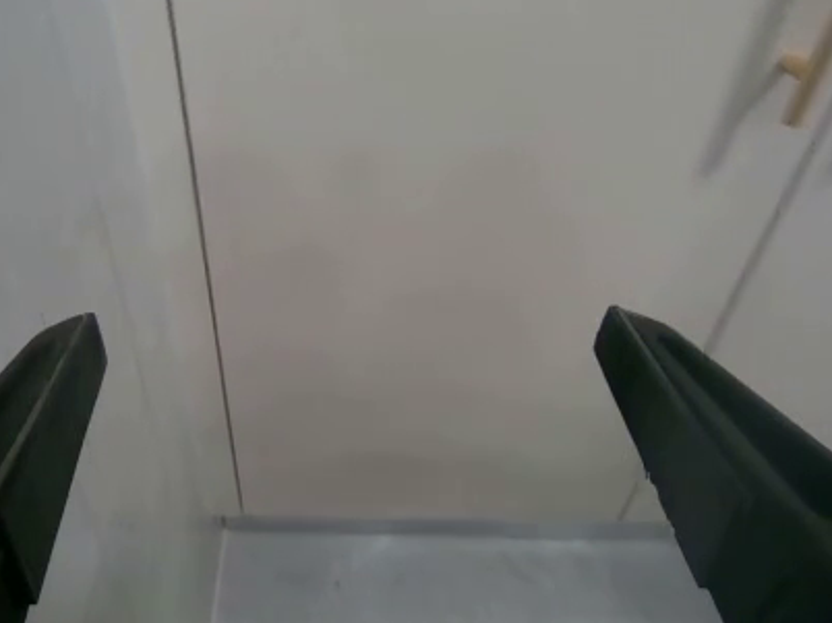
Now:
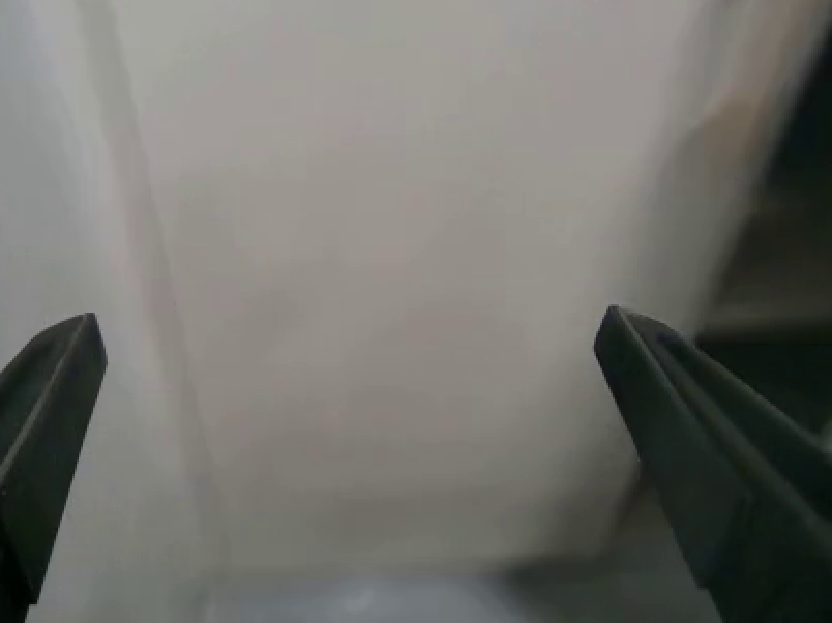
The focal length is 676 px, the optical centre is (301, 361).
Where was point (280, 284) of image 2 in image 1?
[312, 219]
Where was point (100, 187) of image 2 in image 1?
[137, 107]
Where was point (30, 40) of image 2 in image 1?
out of view
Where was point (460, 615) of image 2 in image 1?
[473, 575]
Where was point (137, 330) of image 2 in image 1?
[167, 260]
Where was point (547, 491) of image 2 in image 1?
[569, 452]
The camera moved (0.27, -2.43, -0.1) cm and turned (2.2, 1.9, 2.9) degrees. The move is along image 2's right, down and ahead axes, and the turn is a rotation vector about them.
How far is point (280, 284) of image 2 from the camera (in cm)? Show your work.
Same point in image 1: (312, 219)
Lens distortion: small
With the camera's turn undone = (312, 219) rotated by (-2.2, -1.9, -2.9) degrees = (283, 246)
Parallax in y = 246 - 284 = -38 px
Pixels from centre = 246 - 361 = -115 px
Depth = (focal length * move down - pixels from centre * move ahead) / parallax = (676 * (-2.43) - (-115) * (-0.1)) / (-38) = (-1642.68 - 11.5) / (-38) = -1654.18 / (-38) = 43.5 cm
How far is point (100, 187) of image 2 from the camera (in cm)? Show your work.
Same point in image 1: (137, 107)
Lens distortion: small
With the camera's turn undone = (137, 107) rotated by (-2.2, -1.9, -2.9) degrees = (103, 143)
Parallax in y = 143 - 187 = -44 px
Pixels from centre = 143 - 361 = -218 px
Depth = (focal length * move down - pixels from centre * move ahead) / parallax = (676 * (-2.43) - (-218) * (-0.1)) / (-44) = (-1642.68 - 21.8) / (-44) = -1664.48 / (-44) = 37.8 cm
